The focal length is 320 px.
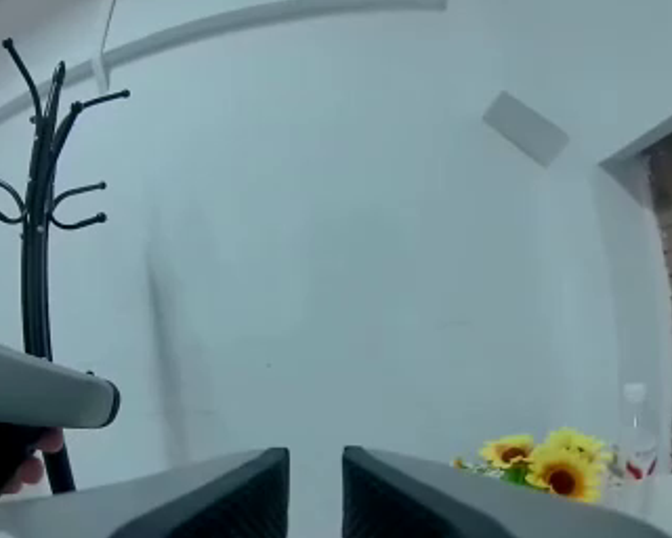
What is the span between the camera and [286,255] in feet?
2.77

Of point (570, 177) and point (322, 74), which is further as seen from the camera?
point (322, 74)

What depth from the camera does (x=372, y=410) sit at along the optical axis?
0.78 meters

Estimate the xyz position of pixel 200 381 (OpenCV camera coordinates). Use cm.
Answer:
(-37.3, 31.0, 79.9)

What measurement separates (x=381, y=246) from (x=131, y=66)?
1.16 metres

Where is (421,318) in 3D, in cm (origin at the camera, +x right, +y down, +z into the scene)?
(22.2, 12.7, 80.8)

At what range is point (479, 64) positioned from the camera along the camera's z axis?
92.0 centimetres

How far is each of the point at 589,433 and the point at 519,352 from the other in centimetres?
30.6

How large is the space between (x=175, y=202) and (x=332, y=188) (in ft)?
1.55

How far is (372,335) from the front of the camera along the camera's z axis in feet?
2.64

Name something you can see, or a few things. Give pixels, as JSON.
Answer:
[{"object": "small bottle", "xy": [635, 433]}]

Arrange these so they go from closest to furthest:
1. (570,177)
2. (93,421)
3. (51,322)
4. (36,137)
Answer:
(93,421) → (36,137) → (570,177) → (51,322)

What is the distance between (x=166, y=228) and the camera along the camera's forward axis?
0.87 metres

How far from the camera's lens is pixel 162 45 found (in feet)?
3.18

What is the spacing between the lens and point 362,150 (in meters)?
0.88

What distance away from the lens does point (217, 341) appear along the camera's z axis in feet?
2.67

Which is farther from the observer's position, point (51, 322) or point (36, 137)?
point (51, 322)

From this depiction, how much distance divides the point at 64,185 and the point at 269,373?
1.00 m
